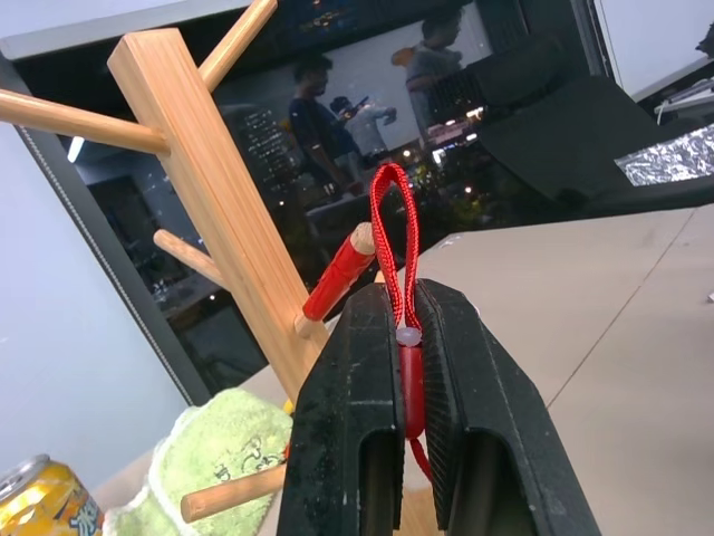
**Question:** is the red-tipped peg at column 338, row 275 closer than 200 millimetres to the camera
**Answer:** yes

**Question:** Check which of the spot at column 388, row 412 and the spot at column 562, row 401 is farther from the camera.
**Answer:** spot at column 562, row 401

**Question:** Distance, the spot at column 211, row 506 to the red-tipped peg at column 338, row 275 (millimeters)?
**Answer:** 96

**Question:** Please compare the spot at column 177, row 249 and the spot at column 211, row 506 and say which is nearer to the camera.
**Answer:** spot at column 211, row 506

